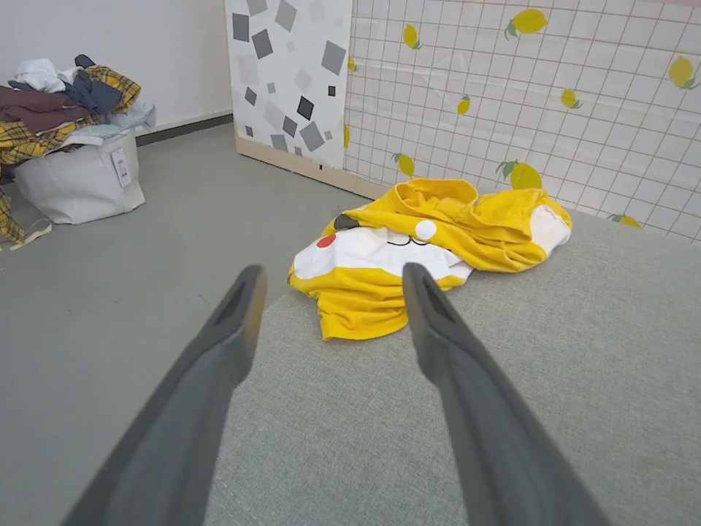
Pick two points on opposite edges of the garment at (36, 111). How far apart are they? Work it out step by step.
Real size: about 10.4 cm
Endpoints: (34, 133), (39, 92)
Size in pixels = sqrt((39 - 34)^2 + (133 - 92)^2) = 41 px
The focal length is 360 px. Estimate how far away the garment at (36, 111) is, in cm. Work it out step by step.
Distance from the camera = focal length * real size / size in pixels = 360 * 10.4 / 41 = 91.3 cm
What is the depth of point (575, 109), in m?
0.803
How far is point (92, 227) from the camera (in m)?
1.102
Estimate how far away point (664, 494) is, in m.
0.180
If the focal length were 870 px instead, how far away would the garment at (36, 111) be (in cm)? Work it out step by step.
Distance from the camera = focal length * real size / size in pixels = 870 * 10.4 / 41 = 220.7 cm
